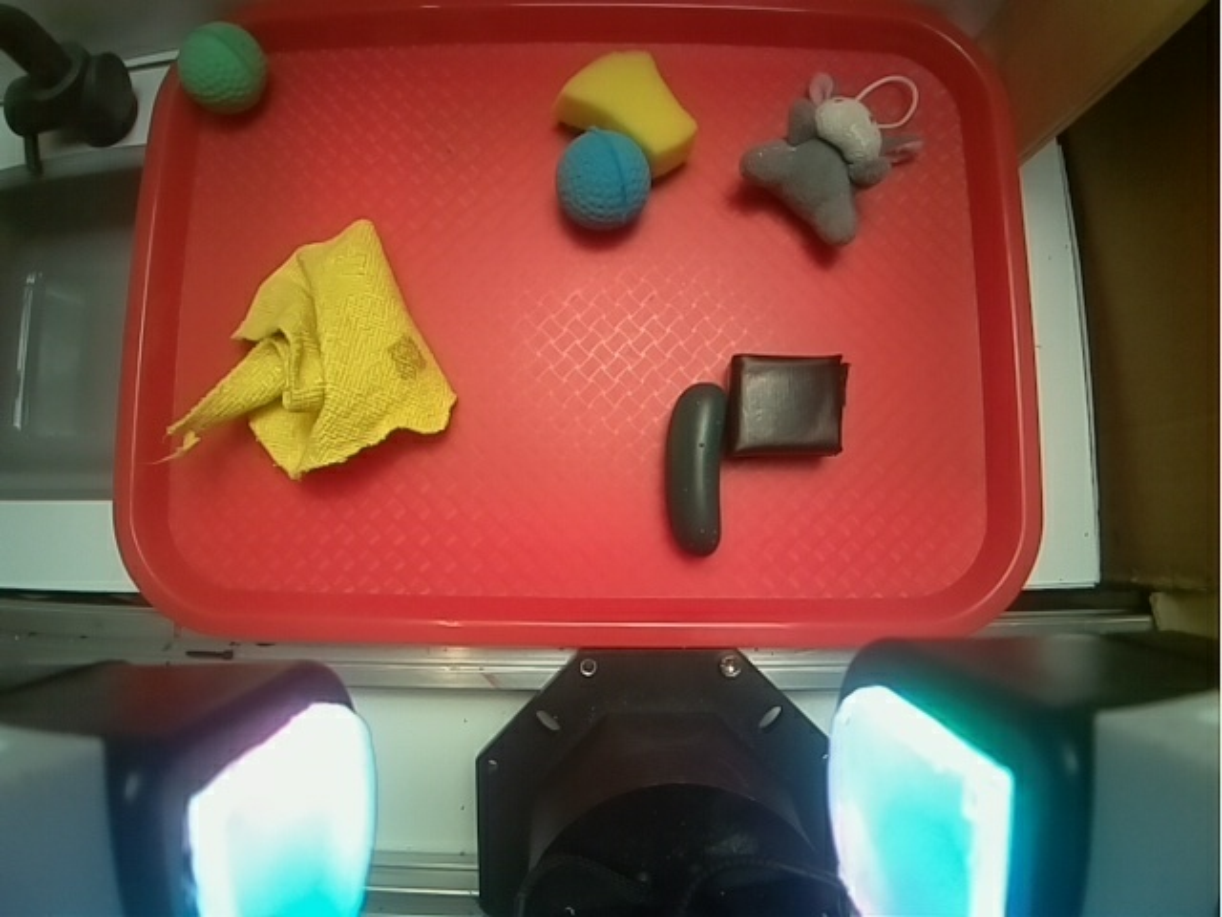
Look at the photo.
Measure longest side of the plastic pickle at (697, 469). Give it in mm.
About 69 mm
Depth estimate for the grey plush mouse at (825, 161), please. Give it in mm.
About 257 mm
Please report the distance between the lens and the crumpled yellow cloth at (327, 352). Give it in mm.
About 244 mm
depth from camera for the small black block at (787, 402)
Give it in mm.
About 255 mm
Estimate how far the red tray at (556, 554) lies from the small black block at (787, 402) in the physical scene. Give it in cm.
About 11.7 cm
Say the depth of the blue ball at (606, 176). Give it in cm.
About 26.2 cm
